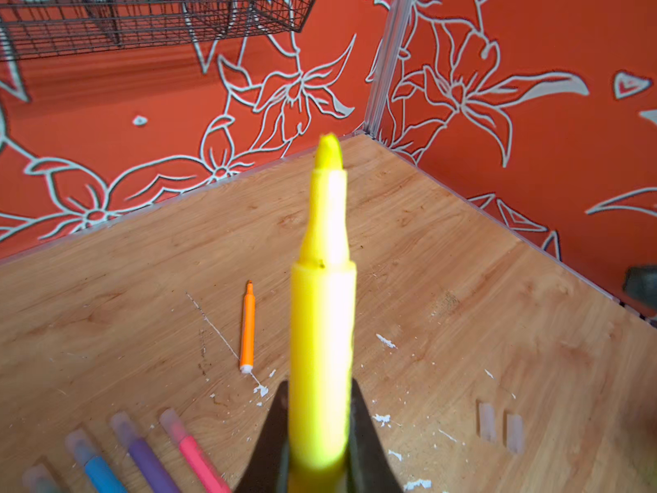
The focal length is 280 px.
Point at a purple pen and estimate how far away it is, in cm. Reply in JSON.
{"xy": [142, 452], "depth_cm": 27.6}
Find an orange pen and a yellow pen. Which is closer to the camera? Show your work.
Orange pen: at (249, 302), depth ≈ 38.9 cm
Yellow pen: at (323, 271), depth ≈ 5.7 cm
Depths: 5.7 < 38.9
Answer: yellow pen
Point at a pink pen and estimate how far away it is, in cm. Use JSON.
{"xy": [191, 445], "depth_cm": 28.2}
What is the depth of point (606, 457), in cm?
31.9
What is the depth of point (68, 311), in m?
0.369
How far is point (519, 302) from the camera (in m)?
0.448
